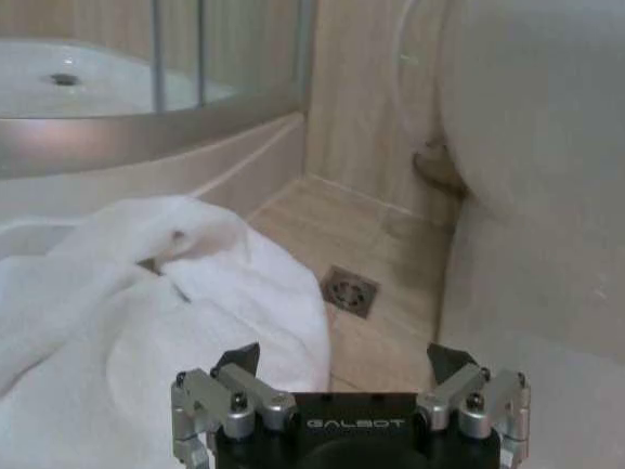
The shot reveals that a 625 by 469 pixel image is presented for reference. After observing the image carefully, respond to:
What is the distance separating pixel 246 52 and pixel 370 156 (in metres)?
0.386

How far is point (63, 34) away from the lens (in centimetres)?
116.1

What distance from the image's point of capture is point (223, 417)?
0.422ft

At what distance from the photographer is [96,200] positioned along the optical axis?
532 mm

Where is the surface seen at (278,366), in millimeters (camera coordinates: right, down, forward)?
(-36, 110, 392)

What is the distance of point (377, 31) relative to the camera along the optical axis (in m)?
0.785

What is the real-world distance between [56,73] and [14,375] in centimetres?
95.4

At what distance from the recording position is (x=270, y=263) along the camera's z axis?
50.5 centimetres

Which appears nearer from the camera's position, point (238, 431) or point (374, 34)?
point (238, 431)

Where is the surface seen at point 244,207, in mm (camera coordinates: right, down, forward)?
(-151, -46, 799)

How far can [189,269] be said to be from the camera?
474 millimetres

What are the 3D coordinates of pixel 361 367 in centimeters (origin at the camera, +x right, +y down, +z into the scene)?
(7.8, 15.7, 54.9)

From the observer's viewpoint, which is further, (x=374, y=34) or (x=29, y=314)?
(x=374, y=34)

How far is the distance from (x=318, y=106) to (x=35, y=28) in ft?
3.013

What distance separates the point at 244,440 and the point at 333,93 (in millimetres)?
808

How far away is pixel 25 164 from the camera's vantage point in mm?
482

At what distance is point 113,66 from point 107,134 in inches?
26.03

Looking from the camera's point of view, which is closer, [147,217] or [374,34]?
[147,217]

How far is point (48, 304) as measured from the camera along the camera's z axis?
428 mm

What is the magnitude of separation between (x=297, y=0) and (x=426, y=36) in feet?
1.046

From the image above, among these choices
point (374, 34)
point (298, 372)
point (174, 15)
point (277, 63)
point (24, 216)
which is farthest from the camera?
point (277, 63)

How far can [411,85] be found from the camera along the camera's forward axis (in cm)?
80.0

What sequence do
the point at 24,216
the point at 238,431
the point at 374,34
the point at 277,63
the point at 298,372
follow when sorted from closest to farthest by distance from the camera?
the point at 238,431 < the point at 298,372 < the point at 24,216 < the point at 374,34 < the point at 277,63
